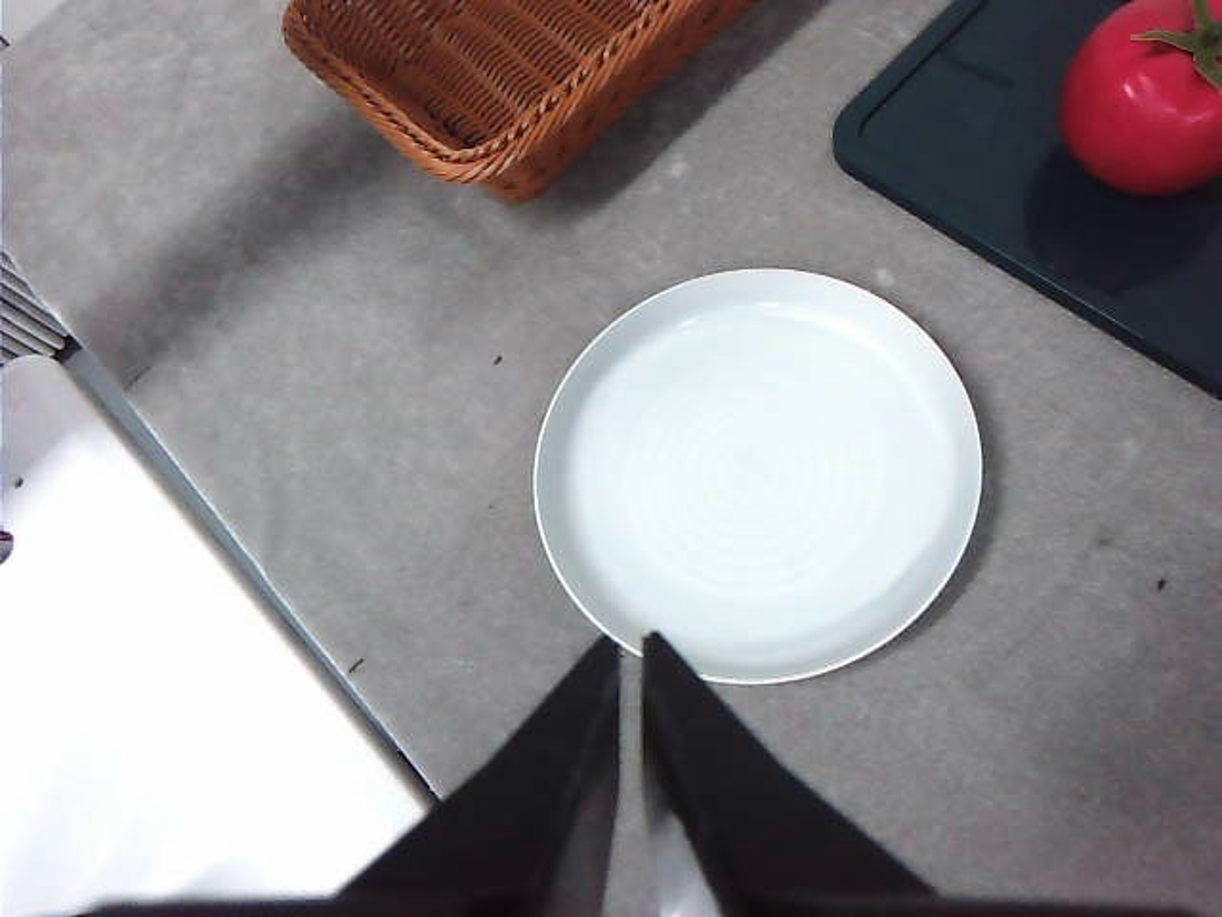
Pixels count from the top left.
Query: How about the white plate, does it exceed 30 cm across?
[A] Yes
[B] No
Result: B
Query: Need depth of the white plate from the camera.
[A] 67 cm
[B] 37 cm
Result: B
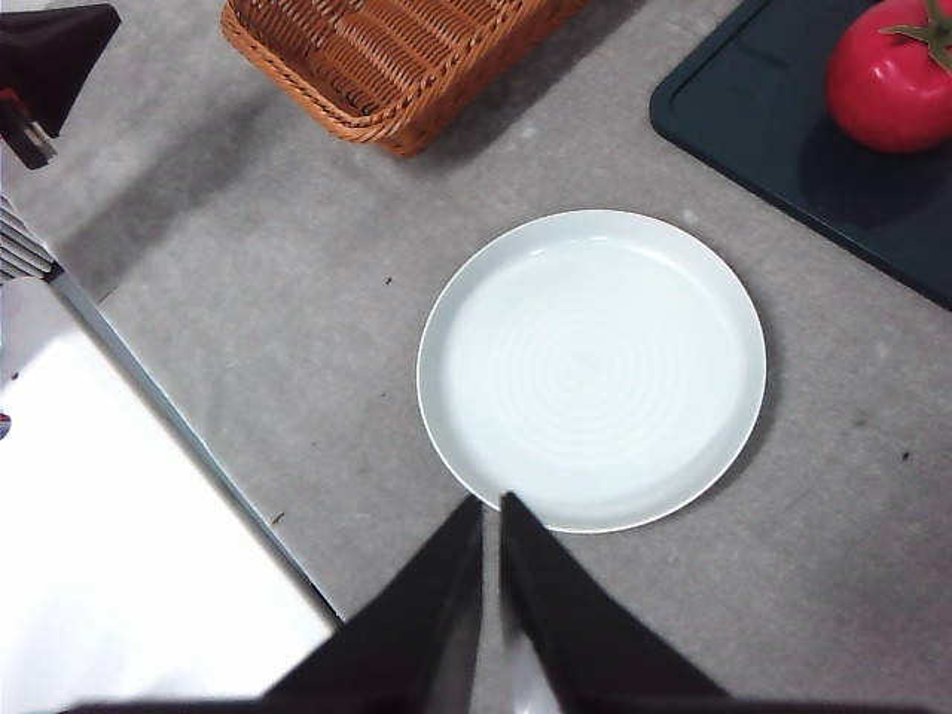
Query: How about the empty plate, does it exceed 36 cm across?
[A] No
[B] Yes
Result: A
Query: Need depth of the tray from the camera.
[A] 80 cm
[B] 40 cm
[C] 162 cm
[D] 326 cm
Result: B
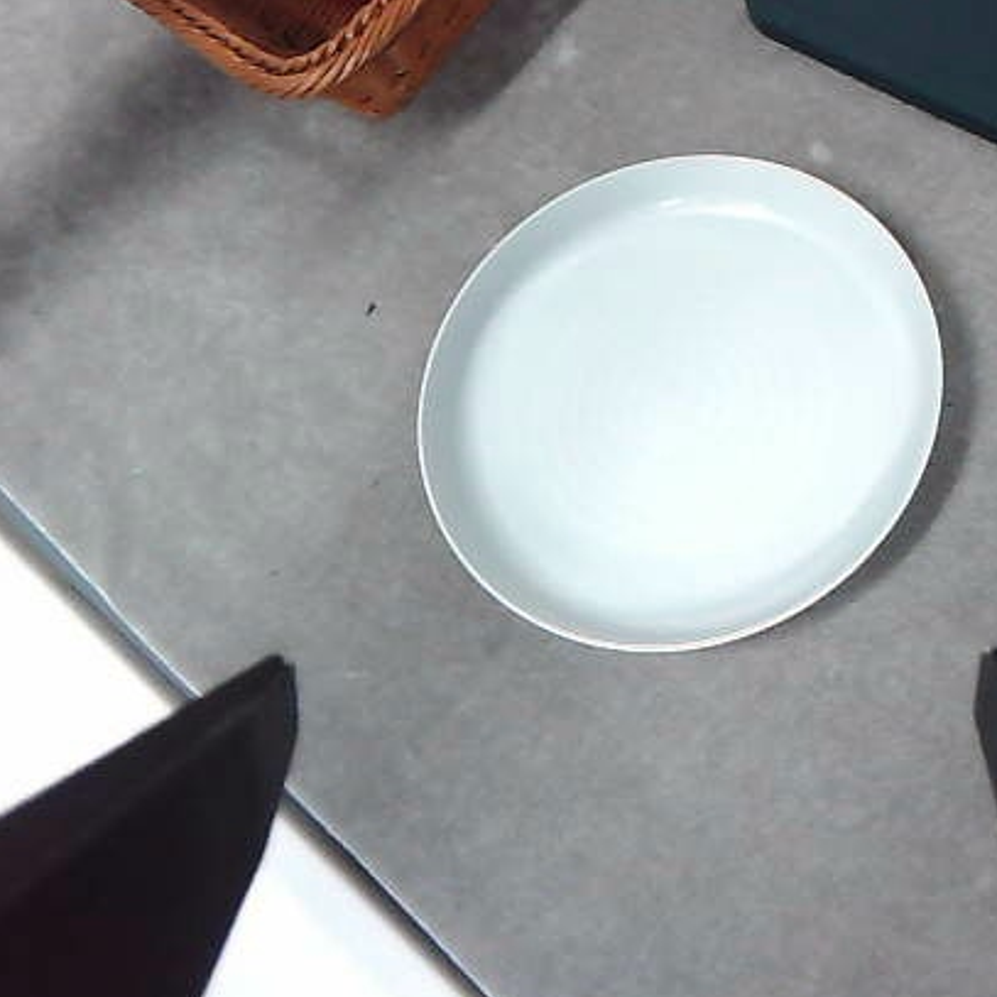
Query: How about the plate, does it exceed 9 cm across?
[A] No
[B] Yes
Result: B
Query: Need depth of the plate from the camera.
[A] 39 cm
[B] 14 cm
[C] 24 cm
[D] 65 cm
Result: A
